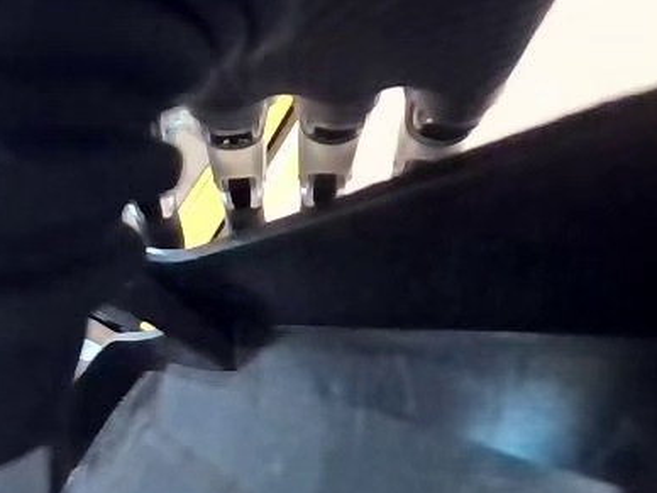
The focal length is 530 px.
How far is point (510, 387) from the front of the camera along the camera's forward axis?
0.352 feet

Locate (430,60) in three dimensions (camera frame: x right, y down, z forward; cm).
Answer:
(1.5, -2.7, 9.1)

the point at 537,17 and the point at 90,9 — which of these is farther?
the point at 537,17

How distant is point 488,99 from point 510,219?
0.095 feet

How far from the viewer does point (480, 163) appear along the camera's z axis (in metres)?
0.082

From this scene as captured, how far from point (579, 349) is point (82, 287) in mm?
88

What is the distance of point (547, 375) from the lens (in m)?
0.105

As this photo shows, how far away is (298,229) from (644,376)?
0.066m

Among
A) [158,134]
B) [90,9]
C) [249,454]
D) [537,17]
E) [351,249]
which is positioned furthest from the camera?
[249,454]

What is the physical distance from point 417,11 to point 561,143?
0.025m

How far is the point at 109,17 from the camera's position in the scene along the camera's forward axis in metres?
0.050

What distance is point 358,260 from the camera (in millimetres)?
114

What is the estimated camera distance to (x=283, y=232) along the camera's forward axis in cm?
11.8

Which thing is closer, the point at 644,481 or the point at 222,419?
the point at 644,481

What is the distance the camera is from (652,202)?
0.078 meters

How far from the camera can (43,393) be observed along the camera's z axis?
6.3 cm

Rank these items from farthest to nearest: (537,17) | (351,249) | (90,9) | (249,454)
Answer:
1. (249,454)
2. (351,249)
3. (537,17)
4. (90,9)

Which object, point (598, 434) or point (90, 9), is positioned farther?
point (598, 434)

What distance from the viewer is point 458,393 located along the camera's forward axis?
113mm

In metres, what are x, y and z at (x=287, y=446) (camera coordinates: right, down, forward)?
(-0.011, 0.053, 0.138)

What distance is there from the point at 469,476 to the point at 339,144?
0.238 ft

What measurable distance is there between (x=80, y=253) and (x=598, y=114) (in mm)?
61

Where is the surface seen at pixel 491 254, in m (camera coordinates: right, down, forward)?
(0.027, 0.002, 0.096)
